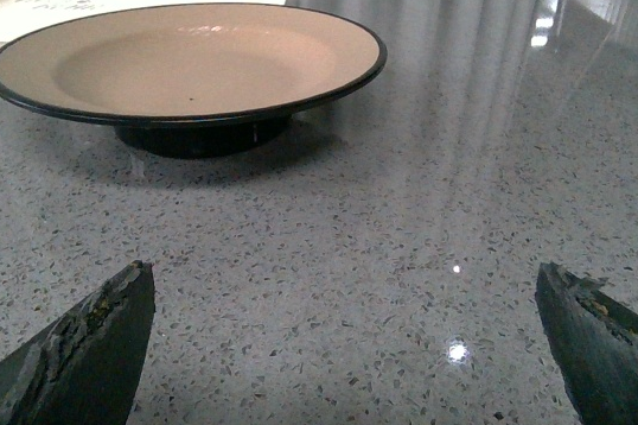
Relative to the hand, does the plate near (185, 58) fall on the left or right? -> left
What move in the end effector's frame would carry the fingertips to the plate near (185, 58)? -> left: 8.9 cm, down: 3.1 cm, forward: 25.9 cm
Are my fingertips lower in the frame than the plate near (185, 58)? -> yes
